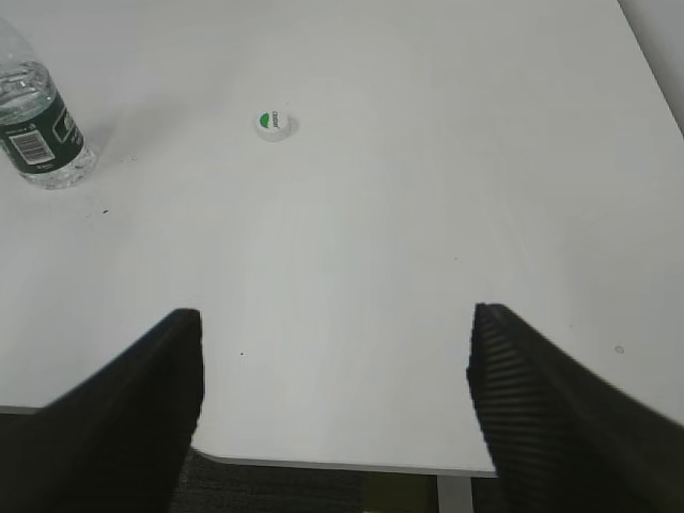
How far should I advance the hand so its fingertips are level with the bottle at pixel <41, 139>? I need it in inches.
12.1
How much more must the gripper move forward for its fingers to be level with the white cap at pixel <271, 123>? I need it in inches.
15.3
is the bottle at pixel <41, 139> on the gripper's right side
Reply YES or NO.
NO
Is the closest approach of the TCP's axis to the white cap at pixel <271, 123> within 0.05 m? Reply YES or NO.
NO
